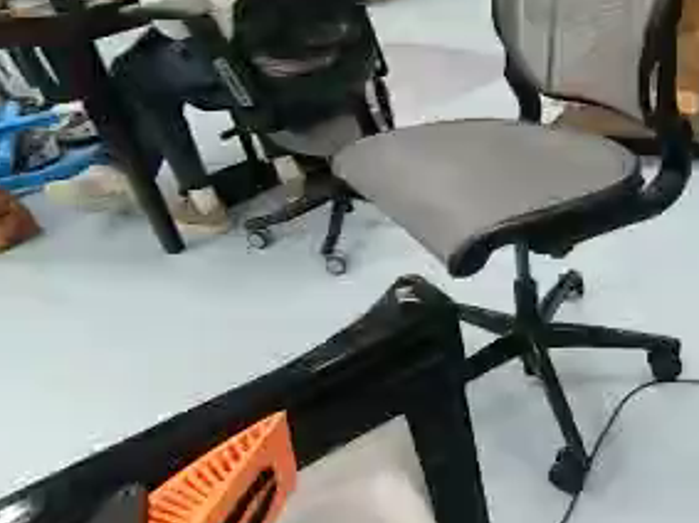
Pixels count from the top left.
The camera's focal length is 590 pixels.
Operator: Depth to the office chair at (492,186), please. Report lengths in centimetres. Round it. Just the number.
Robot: 92
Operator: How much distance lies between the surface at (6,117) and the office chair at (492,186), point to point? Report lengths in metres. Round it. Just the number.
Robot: 3.18
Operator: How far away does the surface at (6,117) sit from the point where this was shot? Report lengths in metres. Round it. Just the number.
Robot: 3.48
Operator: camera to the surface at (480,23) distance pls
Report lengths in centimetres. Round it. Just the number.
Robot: 480
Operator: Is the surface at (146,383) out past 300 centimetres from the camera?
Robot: no
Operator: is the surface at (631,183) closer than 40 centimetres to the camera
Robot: no
